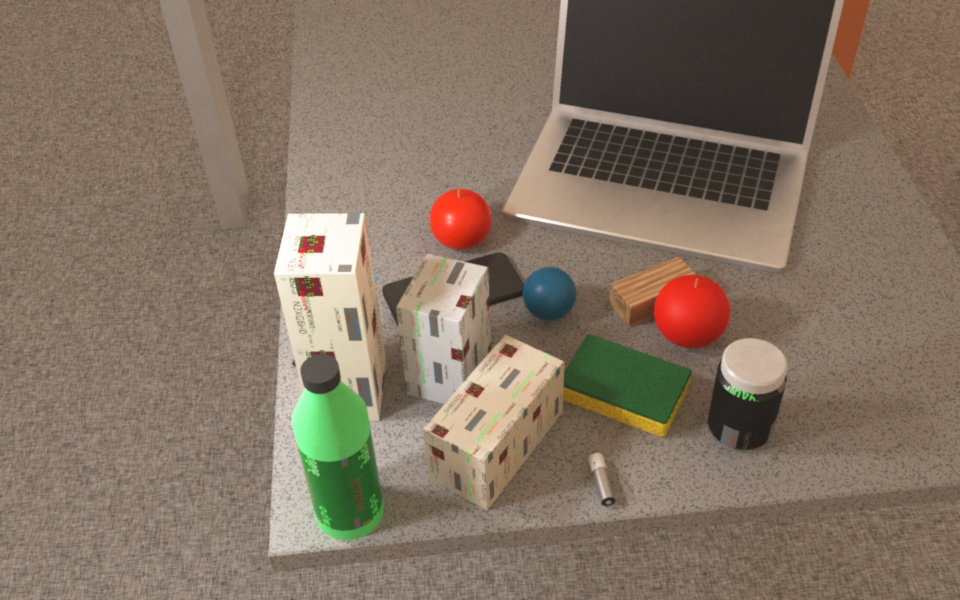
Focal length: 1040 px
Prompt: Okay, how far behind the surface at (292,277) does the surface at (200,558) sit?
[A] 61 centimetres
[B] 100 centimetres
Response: [B]

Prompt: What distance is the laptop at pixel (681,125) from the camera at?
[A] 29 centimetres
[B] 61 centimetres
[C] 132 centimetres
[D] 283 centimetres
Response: [C]

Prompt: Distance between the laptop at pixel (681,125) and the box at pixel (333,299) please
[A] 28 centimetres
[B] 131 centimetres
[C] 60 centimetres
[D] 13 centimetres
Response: [C]

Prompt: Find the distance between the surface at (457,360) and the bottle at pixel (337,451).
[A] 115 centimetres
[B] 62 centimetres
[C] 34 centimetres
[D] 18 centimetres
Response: [D]

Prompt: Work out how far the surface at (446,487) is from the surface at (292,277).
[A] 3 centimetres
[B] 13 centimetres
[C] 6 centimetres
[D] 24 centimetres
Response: [D]

